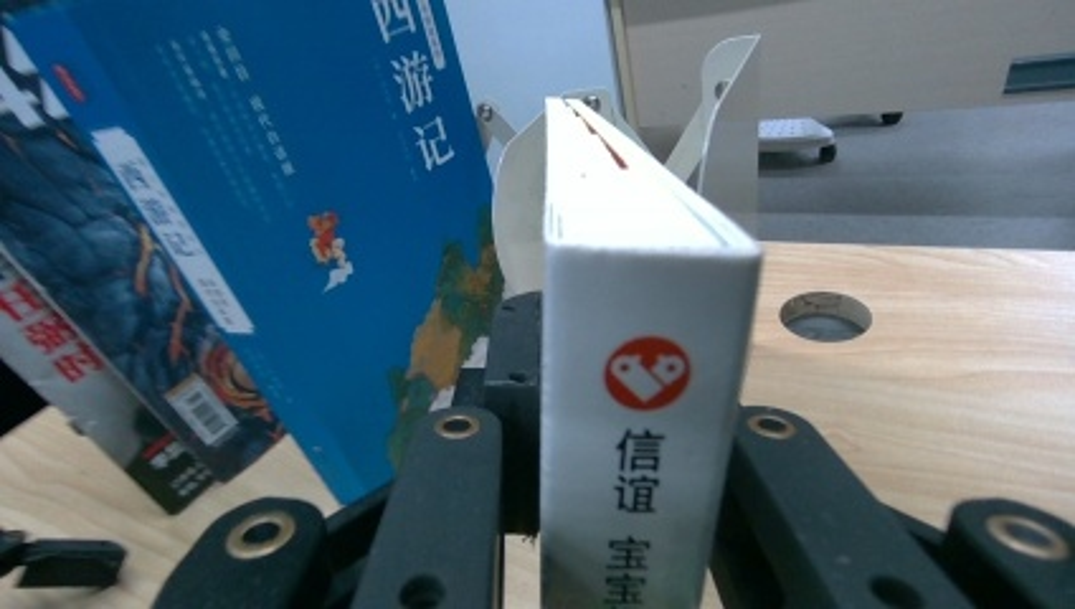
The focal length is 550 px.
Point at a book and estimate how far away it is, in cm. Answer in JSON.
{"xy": [650, 260], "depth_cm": 4.6}
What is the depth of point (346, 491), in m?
0.284
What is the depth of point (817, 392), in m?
0.286
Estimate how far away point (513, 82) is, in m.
1.611
